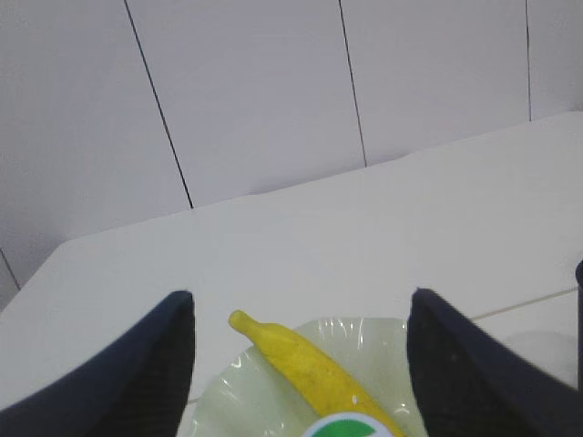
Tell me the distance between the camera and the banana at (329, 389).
The banana at (329, 389) appears at a camera distance of 342 mm.

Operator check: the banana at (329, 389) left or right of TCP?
From the hand's current position, the banana at (329, 389) is to the right.

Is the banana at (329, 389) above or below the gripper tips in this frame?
In the frame, the banana at (329, 389) is below the gripper tips.

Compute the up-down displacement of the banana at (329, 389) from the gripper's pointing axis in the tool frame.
Viewed through the wrist-mounted camera, the banana at (329, 389) is displaced vertically from the gripper's boresight by 182 mm down.

